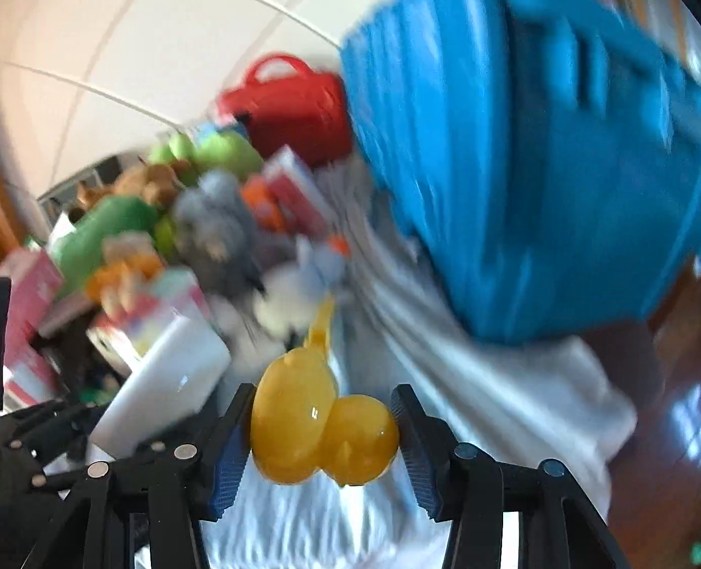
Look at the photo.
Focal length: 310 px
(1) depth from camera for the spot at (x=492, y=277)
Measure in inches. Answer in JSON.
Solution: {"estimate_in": 7.6}
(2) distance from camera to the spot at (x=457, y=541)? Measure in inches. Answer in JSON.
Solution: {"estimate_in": 1.7}
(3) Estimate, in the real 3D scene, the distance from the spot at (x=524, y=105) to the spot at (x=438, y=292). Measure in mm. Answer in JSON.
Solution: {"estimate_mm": 210}
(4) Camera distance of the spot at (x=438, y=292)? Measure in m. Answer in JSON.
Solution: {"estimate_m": 0.298}
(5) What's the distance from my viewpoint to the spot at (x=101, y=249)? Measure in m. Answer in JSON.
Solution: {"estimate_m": 0.260}
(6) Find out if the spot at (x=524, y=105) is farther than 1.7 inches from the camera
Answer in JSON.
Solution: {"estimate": true}
